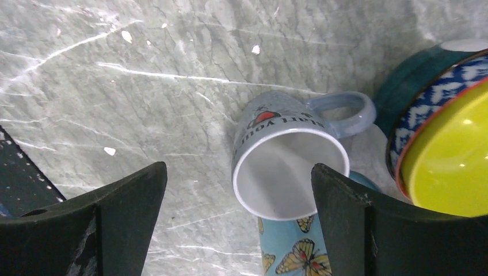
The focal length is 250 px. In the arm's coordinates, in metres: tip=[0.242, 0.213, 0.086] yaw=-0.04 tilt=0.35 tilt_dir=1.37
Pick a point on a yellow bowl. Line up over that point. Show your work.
Yellow bowl: at (444, 164)
Where the gripper would land: (238, 168)
Gap right in the image: about 0.160 m
Gap up in the image: about -0.026 m
Image right, in the arm's axes = (cos(yaw), sin(yaw)) = (cos(-0.04), sin(-0.04)) = (0.999, -0.040)
Image up, in the arm's axes = (-sin(yaw), cos(yaw)) = (0.040, 0.999)
Move = gap right * image right + gap up * image up = 0.160 * (0.999, -0.040) + (-0.026) * (0.040, 0.999) = (0.159, -0.032) m
Target = tip + move = (0.242, 0.213) + (0.159, -0.032) = (0.401, 0.181) m
Distance to move = sqrt(0.159^2 + (-0.032)^2) = 0.162 m
Lined up before moving (within 0.02 m)? 0.162 >= 0.02, so no
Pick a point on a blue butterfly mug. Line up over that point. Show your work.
Blue butterfly mug: at (293, 251)
Where the gripper would land: (238, 168)
Gap right in the image: about 0.039 m
Gap up in the image: about -0.080 m
Image right, in the arm's axes = (cos(yaw), sin(yaw)) = (cos(-0.04), sin(-0.04)) = (0.999, -0.040)
Image up, in the arm's axes = (-sin(yaw), cos(yaw)) = (0.040, 0.999)
Move = gap right * image right + gap up * image up = 0.039 * (0.999, -0.040) + (-0.080) * (0.040, 0.999) = (0.036, -0.081) m
Target = tip + move = (0.242, 0.213) + (0.036, -0.081) = (0.278, 0.132) m
Distance to move = sqrt(0.036^2 + (-0.081)^2) = 0.089 m
Lined up before moving (within 0.02 m)? 0.089 >= 0.02, so no
